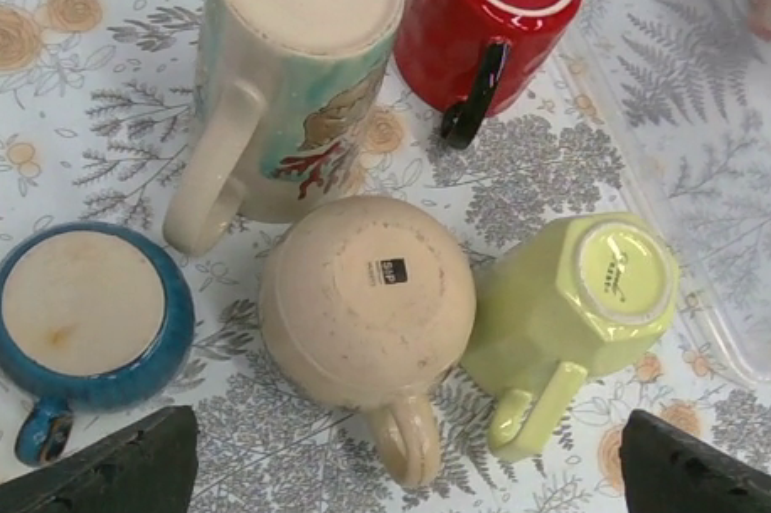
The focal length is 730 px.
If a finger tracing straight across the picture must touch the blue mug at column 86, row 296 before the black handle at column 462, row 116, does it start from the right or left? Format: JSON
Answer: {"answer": "left"}
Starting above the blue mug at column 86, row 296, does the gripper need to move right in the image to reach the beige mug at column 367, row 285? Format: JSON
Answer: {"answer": "yes"}
